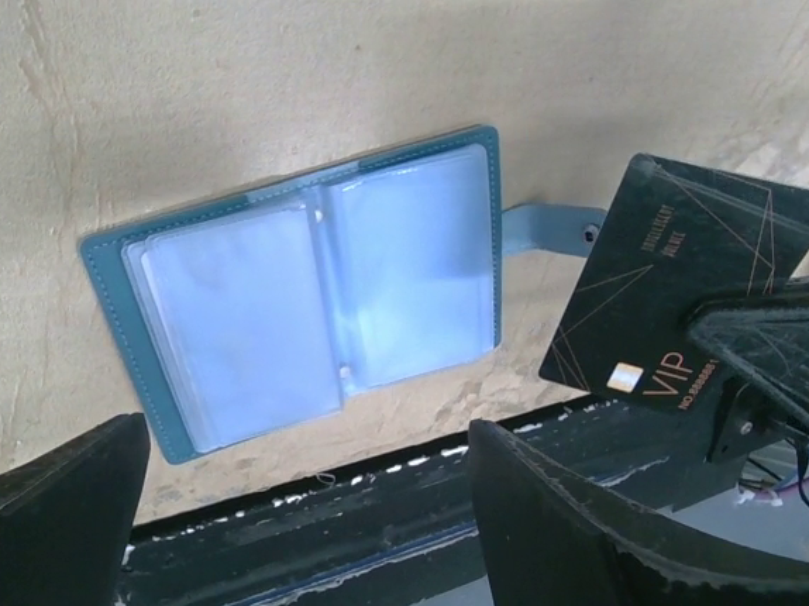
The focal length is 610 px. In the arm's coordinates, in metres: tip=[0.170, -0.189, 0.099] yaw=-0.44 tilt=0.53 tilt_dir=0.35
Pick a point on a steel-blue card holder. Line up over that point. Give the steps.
Steel-blue card holder: at (300, 292)
Spot straight below the gripper: (227, 301)
Error right in the picture ≈ 0.027 m
Error up in the picture ≈ -0.002 m
Picture right, in the arm's axes = (cos(yaw), sin(yaw)) = (cos(-0.44), sin(-0.44)) = (0.905, -0.426)
Picture up, in the arm's axes = (-sin(yaw), cos(yaw)) = (0.426, 0.905)
Move = error right × picture right + error up × picture up = 0.027 × (0.905, -0.426) + (-0.002) × (0.426, 0.905) = (0.024, -0.013) m
Target = tip + move = (0.170, -0.189) + (0.024, -0.013) = (0.194, -0.202) m
Distance to move = √(0.024² + (-0.013)²) = 0.027 m
Already lined up (within 0.02 m)? 0.027 ≥ 0.02, so no
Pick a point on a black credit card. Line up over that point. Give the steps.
Black credit card: at (712, 231)
Spot straight below the gripper: (227, 301)
Error right in the picture ≈ 0.120 m
Error up in the picture ≈ 0.038 m
Picture right, in the arm's axes = (cos(yaw), sin(yaw)) = (cos(-0.44), sin(-0.44)) = (0.905, -0.426)
Picture up, in the arm's axes = (-sin(yaw), cos(yaw)) = (0.426, 0.905)
Move = error right × picture right + error up × picture up = 0.120 × (0.905, -0.426) + 0.038 × (0.426, 0.905) = (0.125, -0.017) m
Target = tip + move = (0.170, -0.189) + (0.125, -0.017) = (0.295, -0.206) m
Distance to move = √(0.125² + (-0.017)²) = 0.126 m
Already lined up (within 0.02 m)? 0.126 ≥ 0.02, so no
